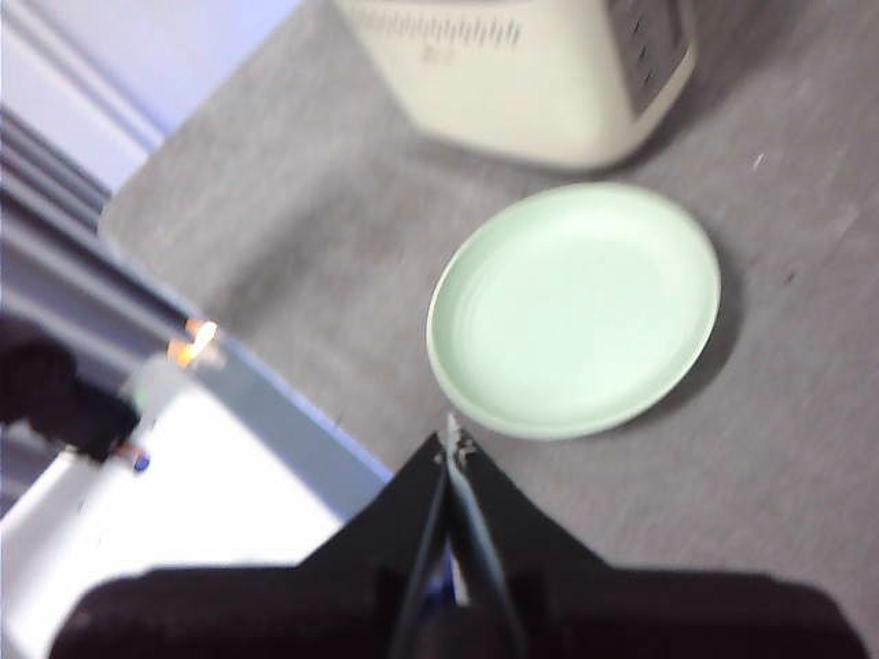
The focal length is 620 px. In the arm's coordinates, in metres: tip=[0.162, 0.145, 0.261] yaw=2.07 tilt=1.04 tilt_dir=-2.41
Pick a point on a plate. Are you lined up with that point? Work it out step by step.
Plate: at (577, 309)
Where the gripper would land if it went straight down: (622, 640)
Gap right in the image: about 0.003 m
Gap up in the image: about 0.207 m
Image right, in the arm's axes = (cos(yaw), sin(yaw)) = (cos(2.07), sin(2.07)) = (-0.479, 0.878)
Image up, in the arm's axes = (-sin(yaw), cos(yaw)) = (-0.878, -0.479)
Move = gap right * image right + gap up * image up = 0.003 * (-0.479, 0.878) + 0.207 * (-0.878, -0.479) = (-0.183, -0.097) m
Goal = tip + move = (0.162, 0.145) + (-0.183, -0.097) = (-0.021, 0.048) m
Distance to move = sqrt((-0.183)^2 + (-0.097)^2) = 0.207 m
Lined up (within 0.02 m)? 0.207 >= 0.02, so no
